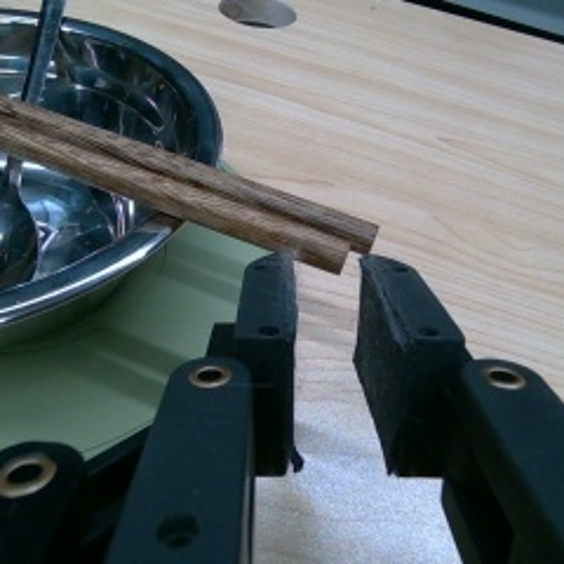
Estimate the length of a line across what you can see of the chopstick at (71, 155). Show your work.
True size ≈ 1.0 cm
Endpoints: (65, 172), (82, 125)
Size in the image = √((82 − 65)² + (172 − 125)²) = 50 px
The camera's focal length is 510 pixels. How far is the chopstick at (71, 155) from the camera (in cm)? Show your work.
Distance from the camera = focal length × true size ÷ size in the image = 510 × 1.0 ÷ 50 = 10.2 cm
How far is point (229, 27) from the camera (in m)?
0.300
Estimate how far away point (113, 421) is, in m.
0.132
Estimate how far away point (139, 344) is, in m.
0.146
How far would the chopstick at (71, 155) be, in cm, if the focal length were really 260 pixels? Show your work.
Distance from the camera = focal length × true size ÷ size in the image = 260 × 1.0 ÷ 50 = 5.2 cm
